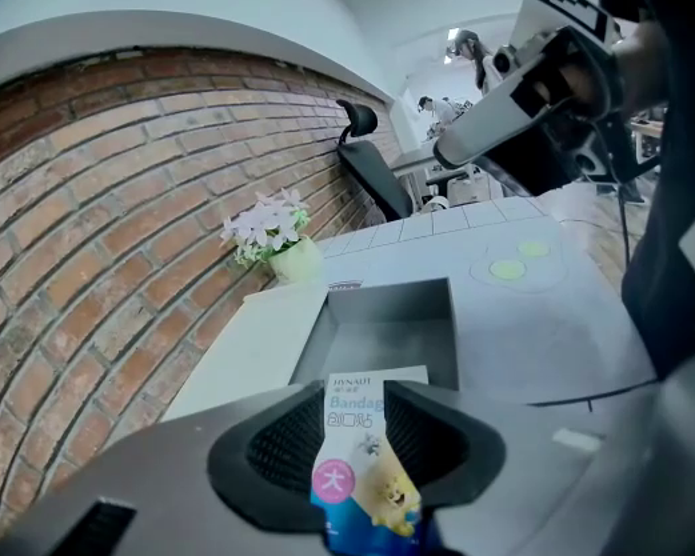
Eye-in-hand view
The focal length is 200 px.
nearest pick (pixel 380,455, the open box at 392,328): pixel 380,455
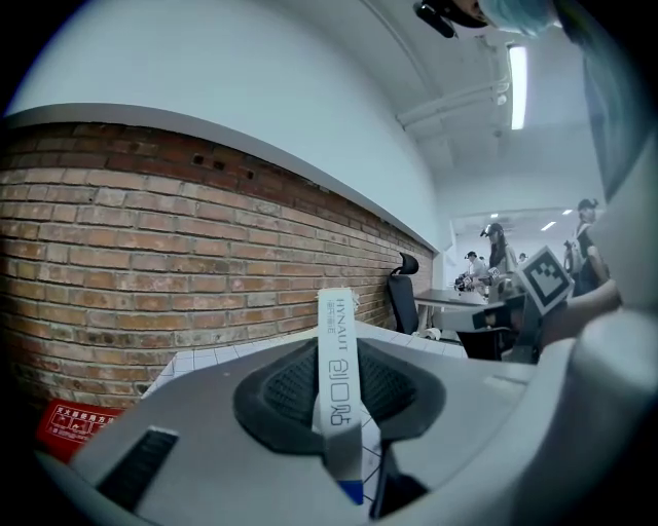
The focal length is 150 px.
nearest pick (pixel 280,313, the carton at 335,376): the carton at 335,376
